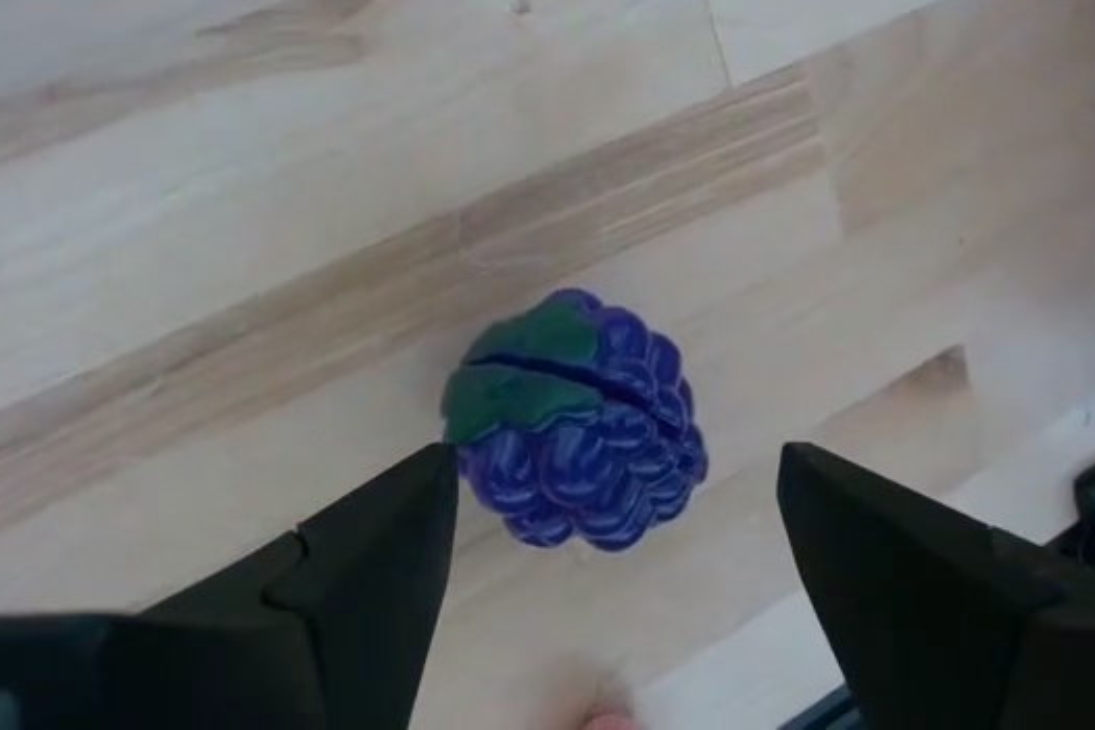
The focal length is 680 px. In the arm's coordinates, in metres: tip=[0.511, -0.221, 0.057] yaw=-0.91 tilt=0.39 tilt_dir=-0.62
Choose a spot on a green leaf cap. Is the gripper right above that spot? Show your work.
Green leaf cap: at (512, 397)
Spot straight below the gripper: (599, 456)
Error right in the picture: about -0.012 m
Error up in the picture: about 0.009 m
Picture right, in the arm's axes = (cos(yaw), sin(yaw)) = (cos(-0.91), sin(-0.91)) = (0.614, -0.790)
Picture up, in the arm's axes = (-sin(yaw), cos(yaw)) = (0.790, 0.614)
Move = error right * picture right + error up * picture up = -0.012 * (0.614, -0.790) + 0.009 * (0.790, 0.614) = (0.000, 0.015) m
New position = tip + move = (0.511, -0.221) + (0.000, 0.015) = (0.511, -0.206) m
Length of the move = sqrt(0.000^2 + 0.015^2) = 0.015 m
Lined up (within 0.02 m)? 0.015 < 0.02, so yes
